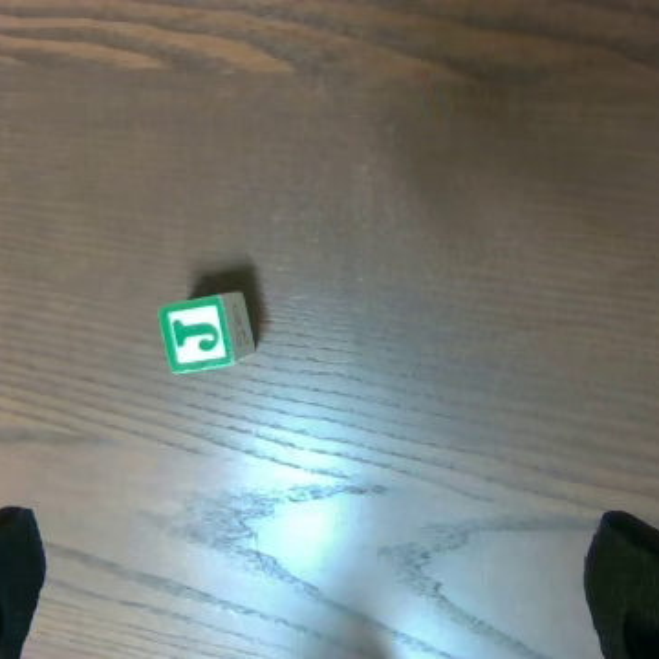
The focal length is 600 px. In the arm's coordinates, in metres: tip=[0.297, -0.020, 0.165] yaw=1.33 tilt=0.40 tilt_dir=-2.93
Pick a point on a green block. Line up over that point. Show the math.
Green block: at (207, 337)
Going straight down, the gripper lands at: (376, 370)
Gap right in the image ≈ -0.068 m
Gap up in the image ≈ 0.016 m
Image right, in the arm's axes = (cos(yaw), sin(yaw)) = (cos(1.33), sin(1.33)) = (0.238, 0.971)
Image up, in the arm's axes = (-sin(yaw), cos(yaw)) = (-0.971, 0.238)
Move = gap right × image right + gap up × image up = -0.068 × (0.238, 0.971) + 0.016 × (-0.971, 0.238) = (-0.032, -0.062) m
New position = tip + move = (0.297, -0.020) + (-0.032, -0.062) = (0.265, -0.082) m
Distance to move = √((-0.032)² + (-0.062)²) = 0.070 m
Already lined up (within 0.02 m)? 0.070 ≥ 0.02, so no
